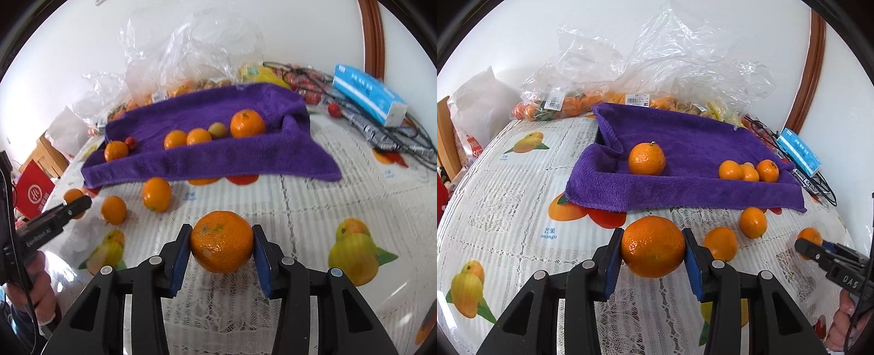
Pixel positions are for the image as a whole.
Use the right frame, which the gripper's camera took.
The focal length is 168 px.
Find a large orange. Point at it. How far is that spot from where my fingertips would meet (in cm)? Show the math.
Where the fingertips would meet: pixel (652, 233), depth ~ 13.1 cm
Large orange: pixel (653, 245), depth ~ 8.9 cm
Ahead = object depth - fingertip depth = 8.9 - 13.1 = -4.2 cm
Right of the fingertips ~ 0.1 cm
Down from the fingertips ~ -0.3 cm
Straight-line distance = sqrt(ahead**2 + right**2 + down**2) = sqrt((-4.2)**2 + 0.1**2 + (-0.3)**2) = 4.2 cm
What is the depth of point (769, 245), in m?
0.16
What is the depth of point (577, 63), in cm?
20.8
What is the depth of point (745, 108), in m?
0.27
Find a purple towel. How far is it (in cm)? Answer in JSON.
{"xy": [683, 153], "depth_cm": 25.3}
